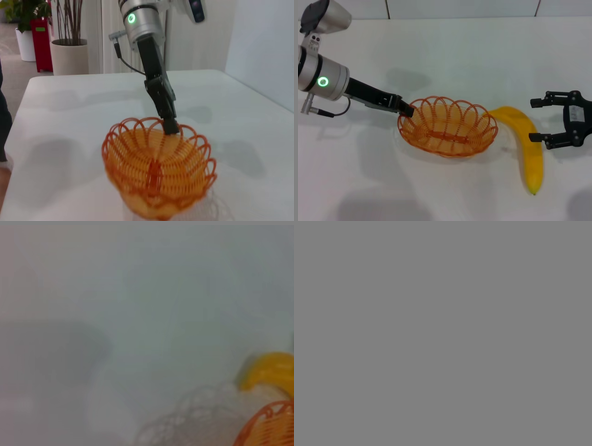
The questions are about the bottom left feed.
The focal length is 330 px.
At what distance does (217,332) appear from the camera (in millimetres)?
398

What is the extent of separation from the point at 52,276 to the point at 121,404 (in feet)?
0.441

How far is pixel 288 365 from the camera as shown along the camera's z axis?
1.277 feet

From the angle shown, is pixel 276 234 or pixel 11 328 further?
pixel 276 234

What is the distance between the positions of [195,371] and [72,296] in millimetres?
148

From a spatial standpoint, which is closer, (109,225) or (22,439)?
(22,439)

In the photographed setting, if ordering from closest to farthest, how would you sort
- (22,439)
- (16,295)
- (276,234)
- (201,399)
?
(22,439)
(16,295)
(201,399)
(276,234)

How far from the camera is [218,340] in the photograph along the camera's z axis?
39.3 cm

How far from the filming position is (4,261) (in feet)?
0.944

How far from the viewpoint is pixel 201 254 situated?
0.463 meters

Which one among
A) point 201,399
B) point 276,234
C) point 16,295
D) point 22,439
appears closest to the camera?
point 22,439

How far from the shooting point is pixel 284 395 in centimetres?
39.9

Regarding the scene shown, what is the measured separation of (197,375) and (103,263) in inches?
6.12

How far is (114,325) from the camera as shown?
12.55 inches

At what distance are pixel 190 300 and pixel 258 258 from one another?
0.219 metres

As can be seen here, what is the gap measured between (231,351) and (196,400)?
3.82 inches

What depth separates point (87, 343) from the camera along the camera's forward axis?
292mm

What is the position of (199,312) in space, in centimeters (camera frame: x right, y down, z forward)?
(6.4, -2.8, 39.9)

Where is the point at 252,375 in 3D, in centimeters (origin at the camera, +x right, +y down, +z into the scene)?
(12.6, 4.7, 39.0)

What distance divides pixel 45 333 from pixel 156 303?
135 mm

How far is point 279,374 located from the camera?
1.269 ft

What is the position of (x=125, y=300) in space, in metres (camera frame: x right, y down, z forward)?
(-0.023, -0.037, 0.342)

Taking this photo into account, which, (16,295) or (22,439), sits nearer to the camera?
(22,439)
